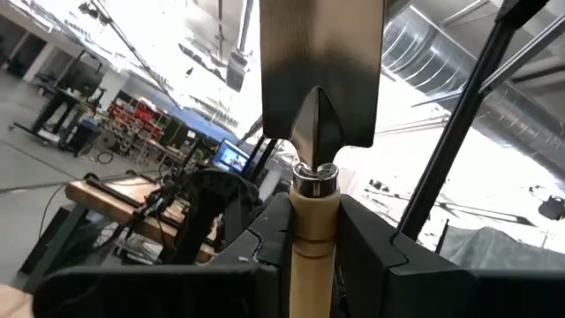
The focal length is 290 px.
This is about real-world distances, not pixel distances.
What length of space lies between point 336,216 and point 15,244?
2413 millimetres

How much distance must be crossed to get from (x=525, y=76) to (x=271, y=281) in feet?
9.822

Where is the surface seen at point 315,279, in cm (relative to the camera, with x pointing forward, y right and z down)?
(9.7, 1.1, 4.0)

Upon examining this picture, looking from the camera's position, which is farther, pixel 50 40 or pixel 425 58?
pixel 50 40

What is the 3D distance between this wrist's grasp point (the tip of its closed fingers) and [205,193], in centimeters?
43.3

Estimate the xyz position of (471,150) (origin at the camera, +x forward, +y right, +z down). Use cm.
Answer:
(296.3, 195.7, -11.6)

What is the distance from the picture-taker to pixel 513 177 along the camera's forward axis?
2904 mm

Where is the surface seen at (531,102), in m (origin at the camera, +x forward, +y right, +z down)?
(2.393, 2.086, -0.505)

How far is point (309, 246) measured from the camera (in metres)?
0.091

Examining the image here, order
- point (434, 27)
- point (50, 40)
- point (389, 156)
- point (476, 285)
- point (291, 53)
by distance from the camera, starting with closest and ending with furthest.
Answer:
point (476, 285)
point (291, 53)
point (434, 27)
point (389, 156)
point (50, 40)

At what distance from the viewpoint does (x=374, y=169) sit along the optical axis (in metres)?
3.746

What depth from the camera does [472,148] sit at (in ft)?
9.679

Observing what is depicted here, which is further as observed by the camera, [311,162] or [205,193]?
[205,193]

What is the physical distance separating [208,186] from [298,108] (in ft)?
1.486

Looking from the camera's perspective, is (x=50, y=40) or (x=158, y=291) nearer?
(x=158, y=291)

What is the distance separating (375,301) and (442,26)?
8.854ft

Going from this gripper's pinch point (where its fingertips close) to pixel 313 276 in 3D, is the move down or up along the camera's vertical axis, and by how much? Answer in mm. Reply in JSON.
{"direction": "down", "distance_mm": 20}

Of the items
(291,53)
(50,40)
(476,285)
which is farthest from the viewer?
(50,40)

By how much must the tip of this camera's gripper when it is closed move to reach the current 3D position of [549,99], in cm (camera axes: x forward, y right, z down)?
(222.3, 217.4, -53.3)

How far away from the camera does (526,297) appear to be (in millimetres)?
35

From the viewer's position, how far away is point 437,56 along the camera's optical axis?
7.595 feet

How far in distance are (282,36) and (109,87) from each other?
517.4cm

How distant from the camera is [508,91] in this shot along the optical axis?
7.736ft

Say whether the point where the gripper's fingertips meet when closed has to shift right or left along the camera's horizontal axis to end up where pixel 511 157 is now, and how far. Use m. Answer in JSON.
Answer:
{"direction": "right", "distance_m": 2.239}

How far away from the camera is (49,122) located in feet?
12.549

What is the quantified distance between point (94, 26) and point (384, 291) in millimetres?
5757

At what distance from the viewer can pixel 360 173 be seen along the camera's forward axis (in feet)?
12.420
